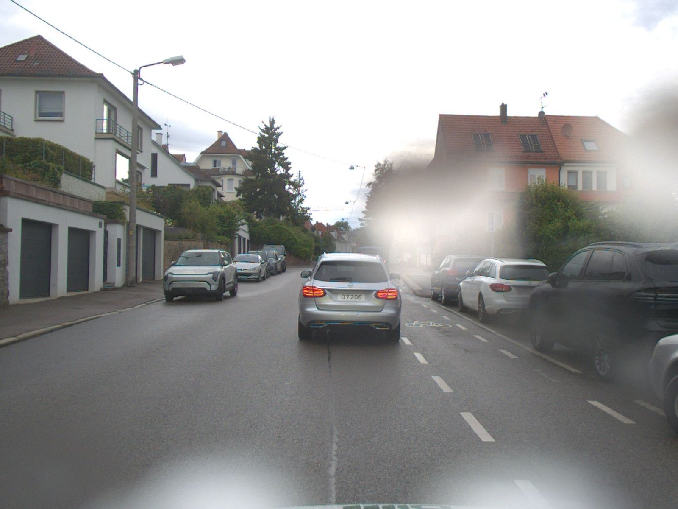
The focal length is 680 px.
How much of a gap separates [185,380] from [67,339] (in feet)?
16.8

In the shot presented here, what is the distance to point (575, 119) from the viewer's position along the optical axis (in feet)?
194

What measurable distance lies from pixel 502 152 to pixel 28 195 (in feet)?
143

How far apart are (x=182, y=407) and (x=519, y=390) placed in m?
3.69

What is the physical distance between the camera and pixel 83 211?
2232cm

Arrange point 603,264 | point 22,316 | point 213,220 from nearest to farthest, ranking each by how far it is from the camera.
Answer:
point 603,264 < point 22,316 < point 213,220

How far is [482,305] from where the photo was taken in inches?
619

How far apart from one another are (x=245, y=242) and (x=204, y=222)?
59.9 feet

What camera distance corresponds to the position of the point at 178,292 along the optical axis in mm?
21567

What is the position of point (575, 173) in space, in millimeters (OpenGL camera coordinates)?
(19267, 6280, -55061)

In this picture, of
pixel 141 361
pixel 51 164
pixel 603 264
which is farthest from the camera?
pixel 51 164

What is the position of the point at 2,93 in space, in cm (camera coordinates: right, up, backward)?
(-1959, 895, -4048)

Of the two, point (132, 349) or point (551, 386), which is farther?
point (132, 349)

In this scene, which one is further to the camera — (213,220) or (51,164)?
(213,220)

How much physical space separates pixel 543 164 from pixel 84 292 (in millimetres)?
41129

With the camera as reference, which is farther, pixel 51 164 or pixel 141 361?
pixel 51 164

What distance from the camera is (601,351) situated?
879 cm

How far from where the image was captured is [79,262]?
2289 centimetres

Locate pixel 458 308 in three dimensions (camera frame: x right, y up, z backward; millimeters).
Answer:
(3440, -1475, -19560)

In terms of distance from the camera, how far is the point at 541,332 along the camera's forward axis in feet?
36.1

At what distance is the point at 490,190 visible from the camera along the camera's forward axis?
54802 mm

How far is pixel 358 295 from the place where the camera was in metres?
10.8

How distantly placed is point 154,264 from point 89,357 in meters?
23.1
